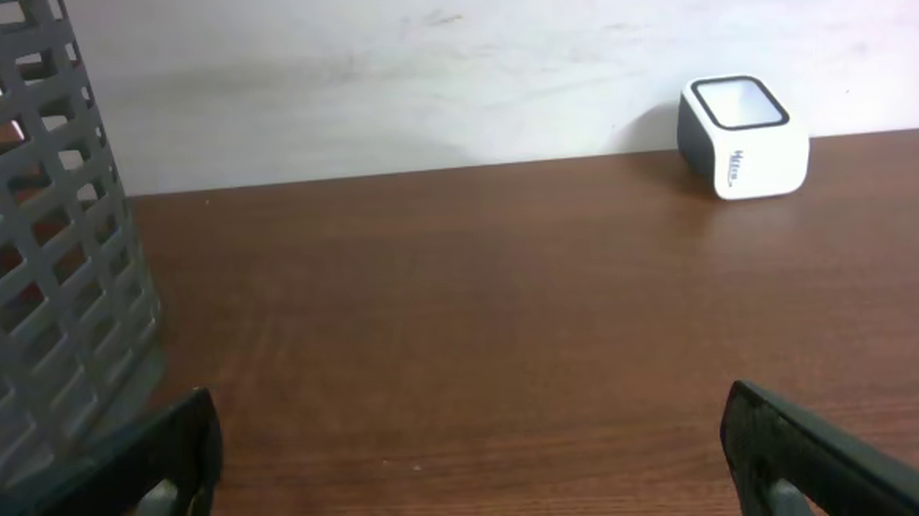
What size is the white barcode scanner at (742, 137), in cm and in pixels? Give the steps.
Real size ≈ 12.6 cm
Edge pixels: (677, 137), (807, 137)
Size in the image = 807 - 677 = 130 px
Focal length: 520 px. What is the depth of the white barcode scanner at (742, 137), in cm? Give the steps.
Depth = focal length · real size / size in the image = 520 · 12.6 / 130 = 50.4 cm
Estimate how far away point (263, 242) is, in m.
0.522
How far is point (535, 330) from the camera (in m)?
0.373
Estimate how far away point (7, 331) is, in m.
0.226
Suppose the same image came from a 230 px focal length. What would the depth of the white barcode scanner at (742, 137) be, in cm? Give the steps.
Depth = focal length · real size / size in the image = 230 · 12.6 / 130 = 22.3 cm
